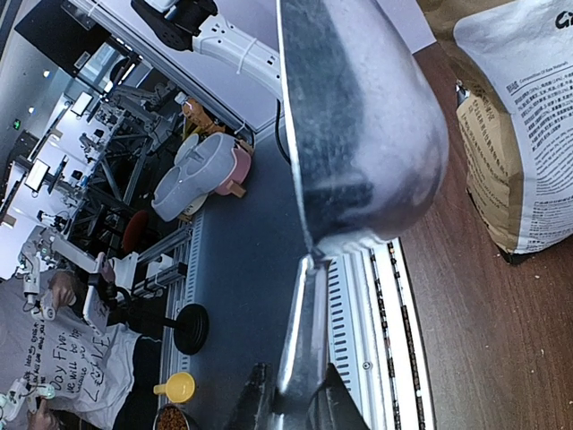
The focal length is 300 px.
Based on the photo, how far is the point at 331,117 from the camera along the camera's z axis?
0.06 m

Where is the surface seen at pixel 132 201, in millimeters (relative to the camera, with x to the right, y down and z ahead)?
(-1972, -146, 3427)

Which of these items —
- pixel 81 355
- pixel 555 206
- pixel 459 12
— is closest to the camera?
pixel 459 12

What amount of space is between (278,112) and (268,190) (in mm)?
213

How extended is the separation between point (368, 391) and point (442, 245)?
21.0cm

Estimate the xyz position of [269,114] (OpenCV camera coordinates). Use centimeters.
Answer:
(-5.7, -25.6, 76.1)

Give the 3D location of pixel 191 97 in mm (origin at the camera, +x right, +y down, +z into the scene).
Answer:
(-259, -300, 723)

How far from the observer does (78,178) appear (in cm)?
306.6

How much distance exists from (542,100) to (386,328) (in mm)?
314

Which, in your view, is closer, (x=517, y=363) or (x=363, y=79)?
(x=363, y=79)

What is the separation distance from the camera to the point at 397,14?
0.53 meters

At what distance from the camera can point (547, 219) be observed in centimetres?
19.9

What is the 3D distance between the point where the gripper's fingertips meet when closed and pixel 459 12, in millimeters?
205

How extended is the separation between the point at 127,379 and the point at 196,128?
812 mm

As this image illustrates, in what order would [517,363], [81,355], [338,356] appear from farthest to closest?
[81,355] > [338,356] > [517,363]

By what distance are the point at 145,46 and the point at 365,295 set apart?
2.188ft

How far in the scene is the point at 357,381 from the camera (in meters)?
0.34

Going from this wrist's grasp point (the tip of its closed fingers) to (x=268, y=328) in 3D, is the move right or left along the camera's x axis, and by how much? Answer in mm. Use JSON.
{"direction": "left", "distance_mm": 39}

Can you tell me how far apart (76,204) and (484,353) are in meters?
3.56

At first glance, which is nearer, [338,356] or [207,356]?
[338,356]

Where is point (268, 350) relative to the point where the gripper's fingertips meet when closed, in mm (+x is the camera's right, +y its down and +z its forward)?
(-38, 166, 360)

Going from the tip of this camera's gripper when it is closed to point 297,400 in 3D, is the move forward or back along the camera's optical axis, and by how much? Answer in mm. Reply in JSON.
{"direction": "back", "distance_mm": 22}

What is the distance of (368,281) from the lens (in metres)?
0.41

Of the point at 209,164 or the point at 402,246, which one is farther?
the point at 209,164

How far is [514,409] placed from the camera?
0.21 m

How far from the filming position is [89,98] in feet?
10.04

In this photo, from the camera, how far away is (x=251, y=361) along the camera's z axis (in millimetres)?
462
